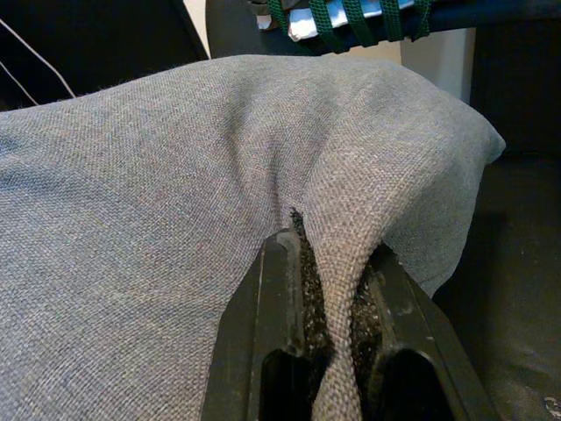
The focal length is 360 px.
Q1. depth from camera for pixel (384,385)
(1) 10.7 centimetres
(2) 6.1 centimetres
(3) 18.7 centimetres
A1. 2

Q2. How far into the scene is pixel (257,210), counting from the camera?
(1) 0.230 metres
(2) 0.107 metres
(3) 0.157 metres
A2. 2

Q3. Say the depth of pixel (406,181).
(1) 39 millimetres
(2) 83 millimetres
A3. 2

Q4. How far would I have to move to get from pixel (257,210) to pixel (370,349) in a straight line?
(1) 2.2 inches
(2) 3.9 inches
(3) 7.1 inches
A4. 1

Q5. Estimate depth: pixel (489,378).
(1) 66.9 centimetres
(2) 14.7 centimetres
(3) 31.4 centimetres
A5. 3

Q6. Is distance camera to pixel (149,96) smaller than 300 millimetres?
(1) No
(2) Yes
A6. 2

